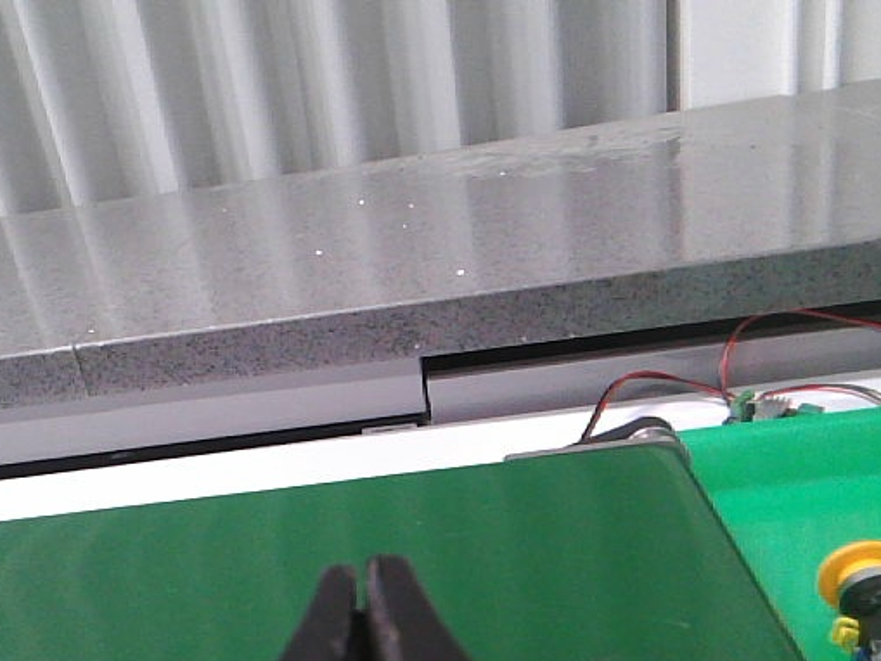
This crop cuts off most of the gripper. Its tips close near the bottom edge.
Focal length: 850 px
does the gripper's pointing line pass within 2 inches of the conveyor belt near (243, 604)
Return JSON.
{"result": false}
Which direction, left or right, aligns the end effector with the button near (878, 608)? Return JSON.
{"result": "right"}
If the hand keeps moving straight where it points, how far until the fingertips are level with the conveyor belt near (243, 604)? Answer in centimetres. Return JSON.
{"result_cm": 18.0}
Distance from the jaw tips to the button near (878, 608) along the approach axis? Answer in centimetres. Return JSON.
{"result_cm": 18.6}
